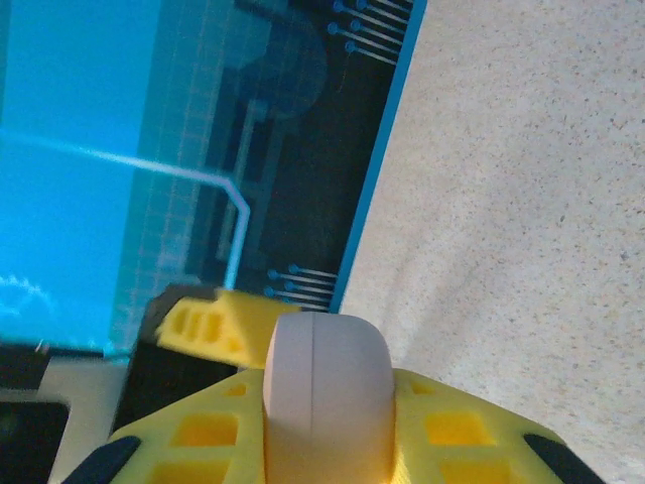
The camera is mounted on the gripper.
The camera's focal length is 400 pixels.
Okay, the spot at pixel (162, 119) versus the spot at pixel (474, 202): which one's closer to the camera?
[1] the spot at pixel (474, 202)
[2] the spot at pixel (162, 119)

[1]

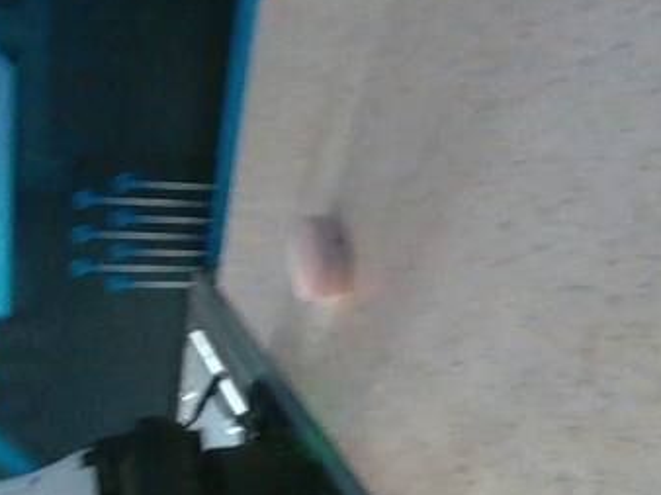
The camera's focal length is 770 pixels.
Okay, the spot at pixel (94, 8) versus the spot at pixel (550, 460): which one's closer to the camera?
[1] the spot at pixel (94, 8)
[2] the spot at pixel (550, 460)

[2]

